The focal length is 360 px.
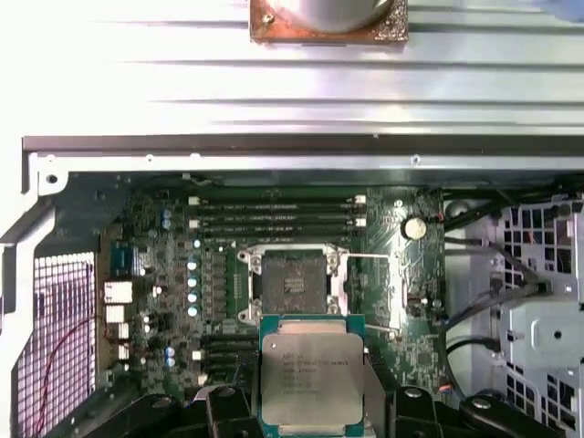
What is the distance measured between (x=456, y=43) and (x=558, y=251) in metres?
0.196

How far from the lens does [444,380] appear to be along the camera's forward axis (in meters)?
0.340

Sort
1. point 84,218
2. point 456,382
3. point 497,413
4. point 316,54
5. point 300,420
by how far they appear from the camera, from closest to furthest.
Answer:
point 497,413
point 300,420
point 316,54
point 84,218
point 456,382

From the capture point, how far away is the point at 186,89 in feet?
0.601

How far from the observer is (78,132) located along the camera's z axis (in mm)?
181

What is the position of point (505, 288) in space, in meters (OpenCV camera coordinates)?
(0.206, 0.063, 0.345)

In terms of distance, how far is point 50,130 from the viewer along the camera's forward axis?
0.592 ft

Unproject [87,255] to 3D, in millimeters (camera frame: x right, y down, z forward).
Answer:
(-159, 26, 281)

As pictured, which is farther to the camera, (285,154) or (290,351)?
(285,154)

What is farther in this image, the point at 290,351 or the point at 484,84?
the point at 484,84

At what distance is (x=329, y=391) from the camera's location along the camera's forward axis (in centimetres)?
15.0

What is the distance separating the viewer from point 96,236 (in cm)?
28.8

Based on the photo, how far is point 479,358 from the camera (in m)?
0.356

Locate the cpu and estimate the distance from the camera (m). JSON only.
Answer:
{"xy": [312, 376], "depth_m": 0.150}

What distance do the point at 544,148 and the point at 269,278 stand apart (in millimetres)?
228

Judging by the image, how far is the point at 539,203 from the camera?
30.5cm

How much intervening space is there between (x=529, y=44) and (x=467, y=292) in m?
0.240

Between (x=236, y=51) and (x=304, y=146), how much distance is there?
0.060 metres
